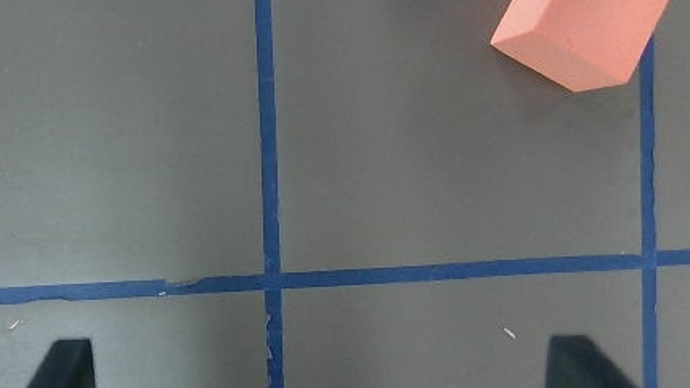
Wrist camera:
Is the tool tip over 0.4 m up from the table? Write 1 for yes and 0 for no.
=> 0
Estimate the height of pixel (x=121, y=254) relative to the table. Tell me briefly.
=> Its height is 0.000 m.
